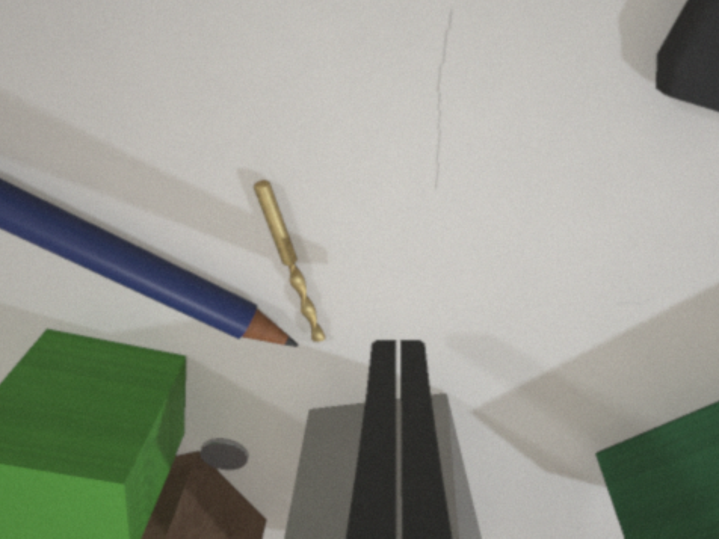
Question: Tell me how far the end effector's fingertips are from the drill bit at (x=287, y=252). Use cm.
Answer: 3.7 cm

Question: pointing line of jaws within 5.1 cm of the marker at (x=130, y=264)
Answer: no

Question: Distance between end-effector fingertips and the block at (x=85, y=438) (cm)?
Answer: 8.6 cm

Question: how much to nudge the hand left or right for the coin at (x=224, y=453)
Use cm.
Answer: 6.4 cm left

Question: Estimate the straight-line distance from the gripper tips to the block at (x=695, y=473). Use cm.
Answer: 10.5 cm

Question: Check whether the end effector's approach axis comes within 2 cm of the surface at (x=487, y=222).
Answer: no

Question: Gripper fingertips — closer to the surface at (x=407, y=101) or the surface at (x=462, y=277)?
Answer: the surface at (x=462, y=277)

